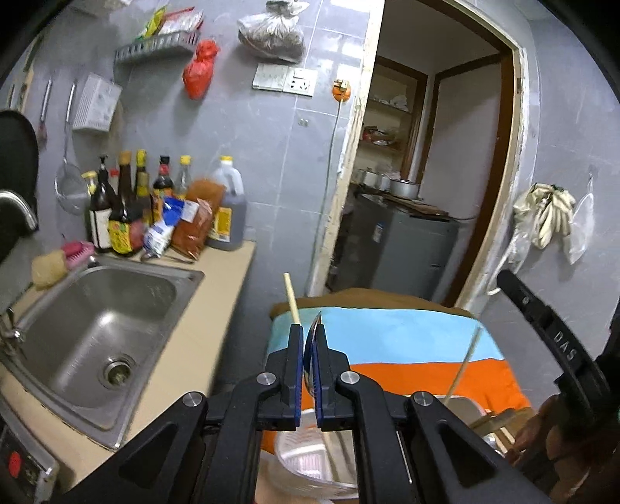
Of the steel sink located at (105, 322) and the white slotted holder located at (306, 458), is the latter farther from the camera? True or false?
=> false
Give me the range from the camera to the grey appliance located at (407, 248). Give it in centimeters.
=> 116.4cm
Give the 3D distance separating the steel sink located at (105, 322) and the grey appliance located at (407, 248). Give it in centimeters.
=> 129.2cm
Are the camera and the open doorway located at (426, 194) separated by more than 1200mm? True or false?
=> true
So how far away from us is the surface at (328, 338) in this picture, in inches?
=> 15.3in
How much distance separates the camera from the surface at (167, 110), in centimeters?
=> 50.3cm
